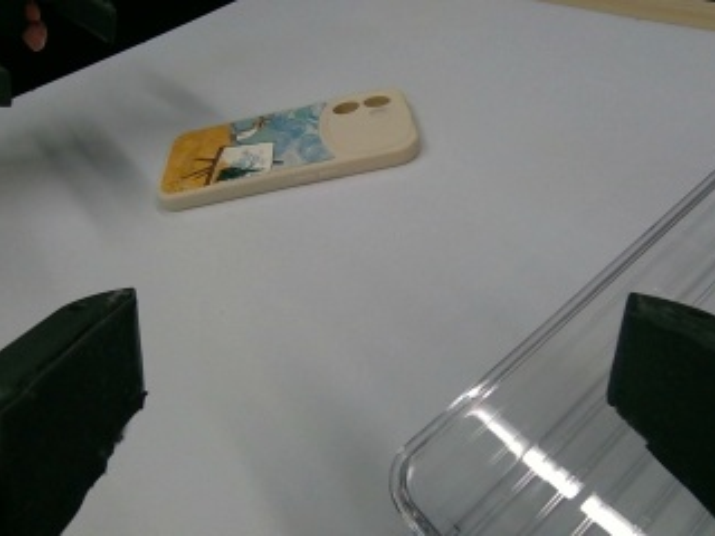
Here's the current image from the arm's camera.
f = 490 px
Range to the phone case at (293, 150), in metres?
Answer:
0.31 m
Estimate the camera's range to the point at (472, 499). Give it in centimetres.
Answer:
17 cm
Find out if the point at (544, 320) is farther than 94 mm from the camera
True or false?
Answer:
true
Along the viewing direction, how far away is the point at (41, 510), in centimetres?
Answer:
6 cm
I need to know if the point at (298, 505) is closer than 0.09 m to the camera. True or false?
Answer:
false
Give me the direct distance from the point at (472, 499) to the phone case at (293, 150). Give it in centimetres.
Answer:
22 cm
